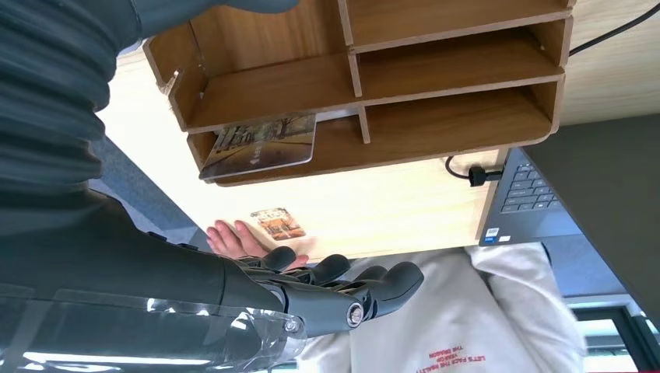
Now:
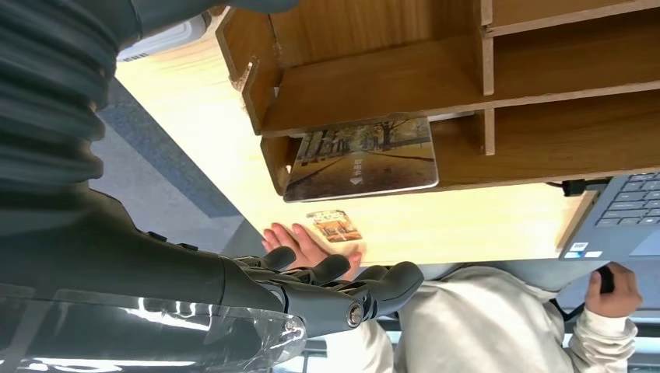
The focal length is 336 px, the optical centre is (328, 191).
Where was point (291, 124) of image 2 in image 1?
[211, 122]
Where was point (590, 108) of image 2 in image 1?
[443, 107]
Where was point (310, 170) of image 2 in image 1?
[221, 156]
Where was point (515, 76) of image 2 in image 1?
[377, 83]
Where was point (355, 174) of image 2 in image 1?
[254, 157]
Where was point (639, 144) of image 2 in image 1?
[469, 132]
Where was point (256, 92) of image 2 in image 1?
[183, 96]
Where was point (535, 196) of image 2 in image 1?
[450, 189]
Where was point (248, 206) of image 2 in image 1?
[193, 207]
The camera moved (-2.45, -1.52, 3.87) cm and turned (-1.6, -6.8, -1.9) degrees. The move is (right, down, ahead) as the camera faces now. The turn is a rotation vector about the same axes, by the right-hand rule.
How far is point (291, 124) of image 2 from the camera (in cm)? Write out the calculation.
Match in image 1: (211, 122)
Lens distortion: small
Without the rotation = (211, 122) rotated by (1.6, 6.8, 1.9) degrees = (256, 111)
Shift in x = 256 - 291 = -35 px
Pixels from centre = 256 - 328 = -72 px
Depth = (focal length * move right - pixels from centre * move ahead) / shift = (336 * (-2.45) - (-72) * 3.87) / (-35) = (-823.2 - (-278.64)) / (-35) = -544.56 / (-35) = 15.6 cm
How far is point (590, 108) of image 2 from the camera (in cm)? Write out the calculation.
Match in image 1: (443, 107)
Lens distortion: small
Without the rotation = (443, 107) rotated by (1.6, 6.8, 1.9) degrees = (494, 97)
Shift in x = 494 - 590 = -96 px
Pixels from centre = 494 - 328 = 166 px
Depth = (focal length * move right - pixels from centre * move ahead) / shift = (336 * (-2.45) - 166 * 3.87) / (-96) = (-823.2 - 642.42) / (-96) = -1465.62 / (-96) = 15.3 cm
